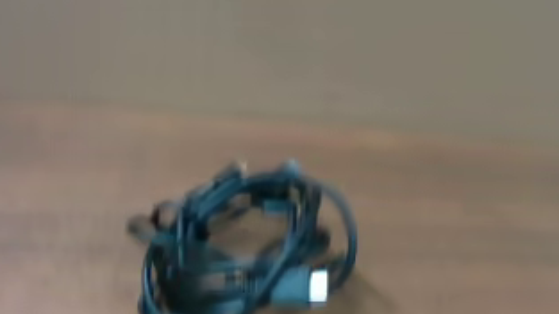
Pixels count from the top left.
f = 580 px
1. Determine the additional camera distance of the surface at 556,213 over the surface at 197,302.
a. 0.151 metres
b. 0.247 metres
a.
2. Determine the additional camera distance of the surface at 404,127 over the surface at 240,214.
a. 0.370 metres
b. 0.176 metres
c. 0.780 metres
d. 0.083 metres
b.
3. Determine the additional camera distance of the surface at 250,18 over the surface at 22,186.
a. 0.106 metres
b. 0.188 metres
a.
